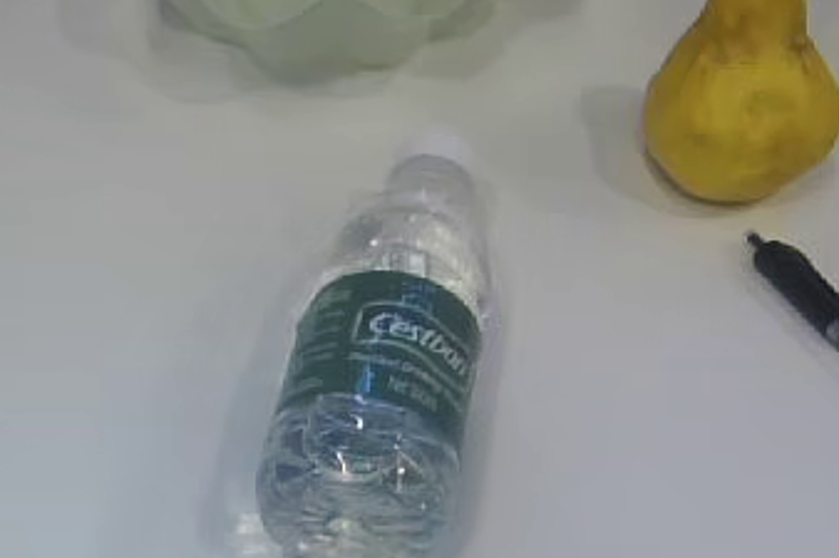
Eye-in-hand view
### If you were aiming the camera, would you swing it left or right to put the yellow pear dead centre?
right

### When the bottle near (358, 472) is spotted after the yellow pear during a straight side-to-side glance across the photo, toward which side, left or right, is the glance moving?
left

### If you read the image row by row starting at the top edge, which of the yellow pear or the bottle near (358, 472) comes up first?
the yellow pear

